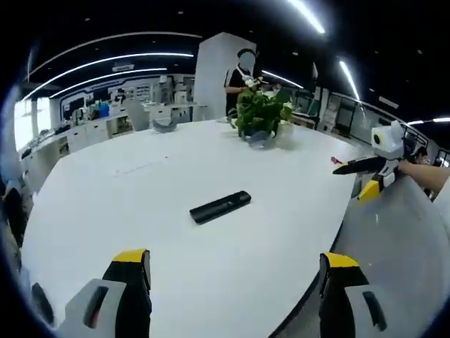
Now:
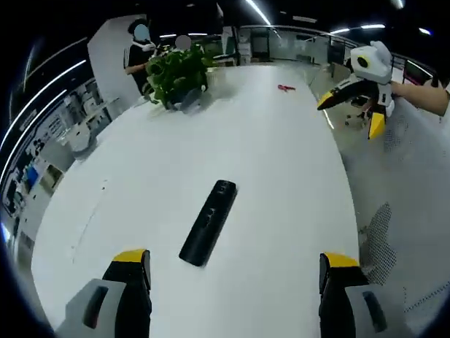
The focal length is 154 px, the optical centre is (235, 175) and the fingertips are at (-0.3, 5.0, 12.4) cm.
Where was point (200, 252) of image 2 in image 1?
[204, 217]
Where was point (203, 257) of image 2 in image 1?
[204, 219]
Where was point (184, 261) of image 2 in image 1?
[191, 216]
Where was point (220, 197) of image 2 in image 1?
[238, 199]
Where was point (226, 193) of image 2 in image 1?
[242, 198]
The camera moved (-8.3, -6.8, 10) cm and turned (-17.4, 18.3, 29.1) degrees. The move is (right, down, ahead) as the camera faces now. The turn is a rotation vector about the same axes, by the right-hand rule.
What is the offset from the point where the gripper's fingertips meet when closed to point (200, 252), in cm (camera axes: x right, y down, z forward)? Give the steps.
Match in image 1: (204, 217)
Lens distortion: too large to triangulate
Estimated depth ≈ 20.0 cm
Right of the camera ≈ -5.2 cm
Down from the camera ≈ 11.2 cm
From the fingertips = (right, down, depth) - fingertips = (-5.2, 11.2, 20.0) - (-0.3, 5.0, 12.4) = (-4.9, 6.2, 7.6) cm
Between the fingers? no
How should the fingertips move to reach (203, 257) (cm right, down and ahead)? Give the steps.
Match in image 1: (204, 219)
Lens distortion: too large to triangulate
Estimated depth ≈ 19.8 cm
Right of the camera ≈ -4.8 cm
Down from the camera ≈ 11.9 cm
From the fingertips = (right, down, depth) - fingertips = (-4.8, 11.9, 19.8) - (-0.3, 5.0, 12.4) = (-4.5, 6.9, 7.4) cm
Between the fingers? no
